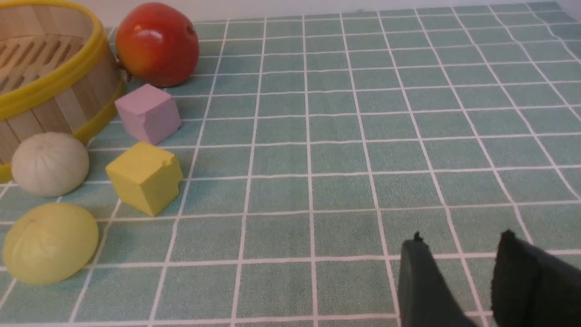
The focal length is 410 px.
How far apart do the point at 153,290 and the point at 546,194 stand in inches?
10.84

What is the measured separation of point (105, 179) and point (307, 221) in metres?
0.17

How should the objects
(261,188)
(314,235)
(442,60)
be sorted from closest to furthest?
(314,235)
(261,188)
(442,60)

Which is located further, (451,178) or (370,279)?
(451,178)

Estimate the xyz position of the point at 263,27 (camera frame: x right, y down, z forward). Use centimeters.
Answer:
(-4.5, -17.7, 51.1)

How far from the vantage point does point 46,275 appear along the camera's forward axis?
0.24 metres

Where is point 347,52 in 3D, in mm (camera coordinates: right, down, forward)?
(53, -132, 459)

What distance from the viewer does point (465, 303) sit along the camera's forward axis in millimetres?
238

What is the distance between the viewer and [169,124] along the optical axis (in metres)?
0.36

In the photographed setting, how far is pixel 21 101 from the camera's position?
30.4cm

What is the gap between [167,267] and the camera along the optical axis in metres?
0.26

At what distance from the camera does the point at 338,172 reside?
0.32 metres

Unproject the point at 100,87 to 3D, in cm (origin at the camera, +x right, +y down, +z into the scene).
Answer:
(-17.4, -7.3, 36.3)

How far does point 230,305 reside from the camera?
243mm

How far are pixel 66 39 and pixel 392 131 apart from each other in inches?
13.72

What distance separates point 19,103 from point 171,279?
0.18m

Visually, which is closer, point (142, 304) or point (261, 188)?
point (142, 304)

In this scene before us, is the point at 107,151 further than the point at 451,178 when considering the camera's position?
Yes

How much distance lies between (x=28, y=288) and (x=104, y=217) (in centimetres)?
6.3

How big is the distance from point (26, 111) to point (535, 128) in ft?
1.33

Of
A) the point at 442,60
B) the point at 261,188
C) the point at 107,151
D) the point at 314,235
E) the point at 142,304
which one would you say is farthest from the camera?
the point at 442,60

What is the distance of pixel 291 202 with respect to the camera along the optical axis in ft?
0.98

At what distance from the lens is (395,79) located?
0.41 meters
